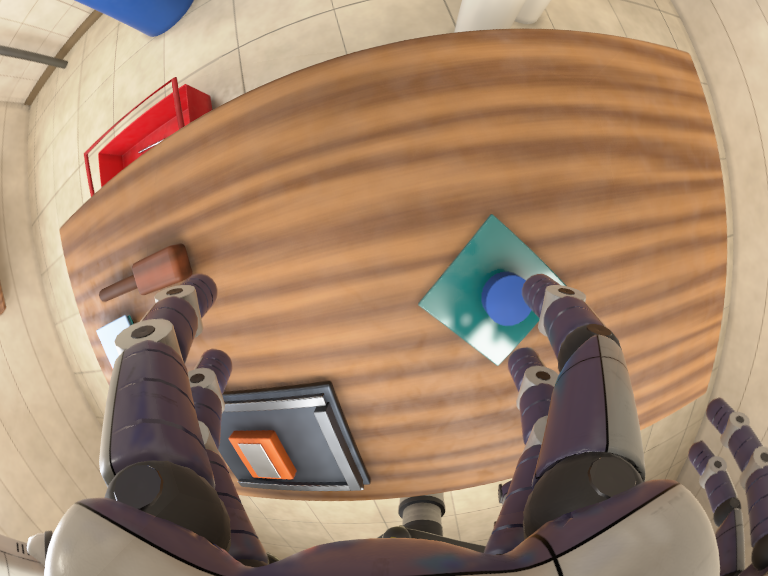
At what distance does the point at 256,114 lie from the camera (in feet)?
0.982

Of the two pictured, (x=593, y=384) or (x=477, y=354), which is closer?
(x=593, y=384)

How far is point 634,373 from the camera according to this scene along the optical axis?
34.1cm

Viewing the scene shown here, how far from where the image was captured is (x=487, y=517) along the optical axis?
146.5 centimetres

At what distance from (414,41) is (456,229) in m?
0.229

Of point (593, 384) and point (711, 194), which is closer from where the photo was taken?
point (593, 384)

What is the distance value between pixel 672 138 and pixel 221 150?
2.022 ft

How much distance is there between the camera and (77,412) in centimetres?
147.8

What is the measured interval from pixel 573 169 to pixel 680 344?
0.356m

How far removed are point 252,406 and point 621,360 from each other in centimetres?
41.8

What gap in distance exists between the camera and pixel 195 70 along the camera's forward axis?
96.2 centimetres

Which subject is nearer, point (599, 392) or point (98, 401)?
point (599, 392)

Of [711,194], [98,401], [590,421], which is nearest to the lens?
[590,421]

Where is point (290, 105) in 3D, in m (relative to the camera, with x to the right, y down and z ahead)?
(-0.108, -0.211, 0.295)

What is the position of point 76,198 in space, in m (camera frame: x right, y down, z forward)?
(-1.986, -0.578, 1.167)

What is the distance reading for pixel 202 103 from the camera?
0.935 metres

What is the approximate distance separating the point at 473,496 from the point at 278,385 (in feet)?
5.327

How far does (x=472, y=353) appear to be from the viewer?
0.351 meters

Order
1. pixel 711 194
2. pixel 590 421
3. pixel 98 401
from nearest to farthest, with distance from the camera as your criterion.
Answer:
1. pixel 590 421
2. pixel 711 194
3. pixel 98 401

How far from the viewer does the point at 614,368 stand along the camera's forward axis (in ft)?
0.251

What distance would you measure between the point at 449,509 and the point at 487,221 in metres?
1.834

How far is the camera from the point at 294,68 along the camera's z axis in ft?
3.128

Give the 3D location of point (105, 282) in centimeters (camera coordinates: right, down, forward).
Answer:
(-49.7, -1.0, 37.9)
